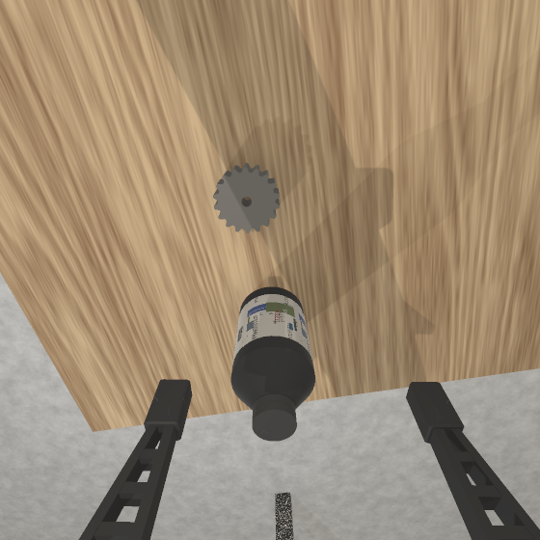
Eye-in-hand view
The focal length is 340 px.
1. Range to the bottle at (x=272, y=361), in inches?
The z-distance from the camera to the bottle at (x=272, y=361) is 9.6 inches.
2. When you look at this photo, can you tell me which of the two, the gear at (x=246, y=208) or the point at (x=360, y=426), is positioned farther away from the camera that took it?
Comparing how far the gear at (x=246, y=208) and the point at (x=360, y=426) are from the camera, the farther is the point at (x=360, y=426).
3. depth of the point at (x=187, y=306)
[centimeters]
The point at (x=187, y=306) lies at roughly 34.2 centimeters from the camera.
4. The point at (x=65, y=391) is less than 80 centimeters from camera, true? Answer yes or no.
No.
